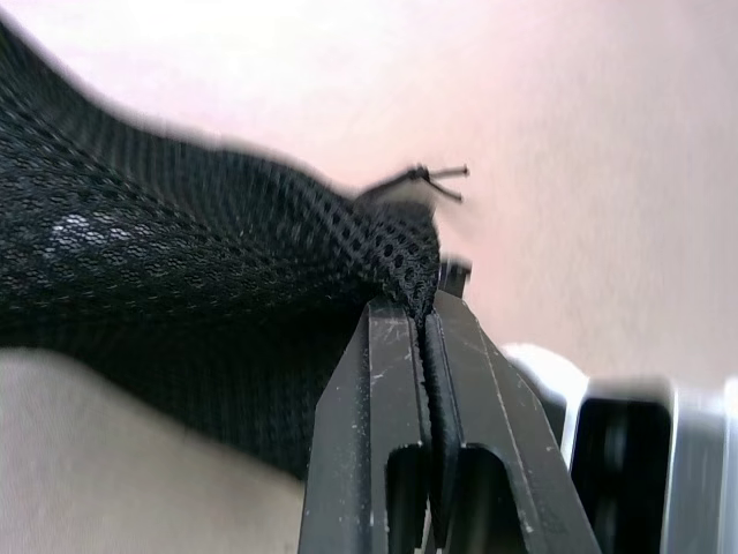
1. Check: point (x=107, y=344) nearer than 20 cm to camera?
Yes.
2. What's the 3D distance the black drawstring pouch located at (x=218, y=290) to point (x=107, y=344)?
2.8 cm.
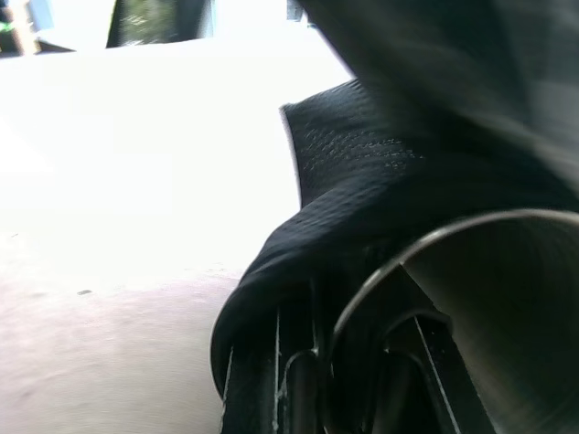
3. Check: point (x=573, y=259) nearer than 6 cm to camera?
No.
4. What's the 3D distance point (x=370, y=382) to point (x=402, y=232)?
2.7 cm.
